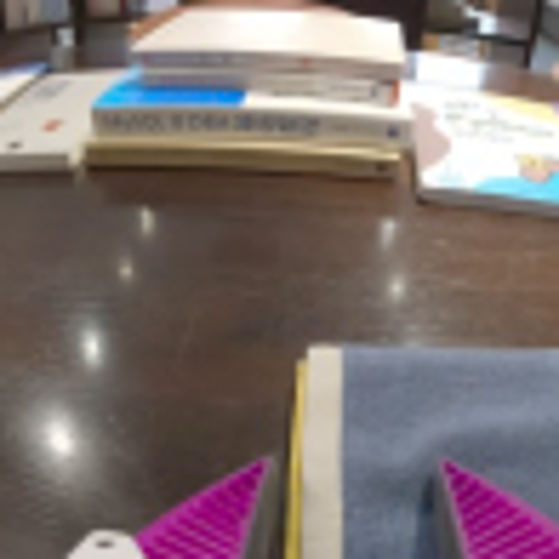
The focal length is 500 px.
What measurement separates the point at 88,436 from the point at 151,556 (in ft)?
0.433

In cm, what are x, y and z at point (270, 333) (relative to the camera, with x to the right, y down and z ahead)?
(-0.5, 2.9, 26.4)

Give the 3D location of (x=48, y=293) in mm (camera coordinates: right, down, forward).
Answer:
(-144, 9, 286)

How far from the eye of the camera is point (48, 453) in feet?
0.678

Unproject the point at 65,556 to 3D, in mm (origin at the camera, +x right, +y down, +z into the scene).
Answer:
(-94, 114, 170)

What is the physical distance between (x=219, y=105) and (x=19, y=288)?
0.656 ft

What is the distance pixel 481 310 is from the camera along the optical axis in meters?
0.275

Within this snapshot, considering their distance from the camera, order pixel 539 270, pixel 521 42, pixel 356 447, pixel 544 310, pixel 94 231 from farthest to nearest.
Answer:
pixel 521 42 > pixel 94 231 > pixel 539 270 > pixel 544 310 > pixel 356 447

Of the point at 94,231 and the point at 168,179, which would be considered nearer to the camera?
the point at 94,231

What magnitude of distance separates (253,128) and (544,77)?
0.544 m

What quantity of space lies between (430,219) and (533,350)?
0.452 feet

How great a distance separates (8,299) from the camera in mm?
282

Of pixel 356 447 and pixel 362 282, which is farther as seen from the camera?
pixel 362 282

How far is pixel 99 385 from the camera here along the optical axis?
0.780ft

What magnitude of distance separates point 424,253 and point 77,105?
38.0 centimetres

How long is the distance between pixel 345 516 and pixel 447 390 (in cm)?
7.9

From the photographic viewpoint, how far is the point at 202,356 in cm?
25.2

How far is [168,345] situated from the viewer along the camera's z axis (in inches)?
10.15

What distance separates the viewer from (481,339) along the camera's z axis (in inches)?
10.15

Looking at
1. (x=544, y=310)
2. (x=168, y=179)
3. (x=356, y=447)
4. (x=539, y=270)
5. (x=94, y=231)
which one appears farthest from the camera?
(x=168, y=179)

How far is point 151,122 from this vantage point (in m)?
0.383

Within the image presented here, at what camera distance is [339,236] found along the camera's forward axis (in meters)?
0.326

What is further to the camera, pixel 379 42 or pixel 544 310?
pixel 379 42
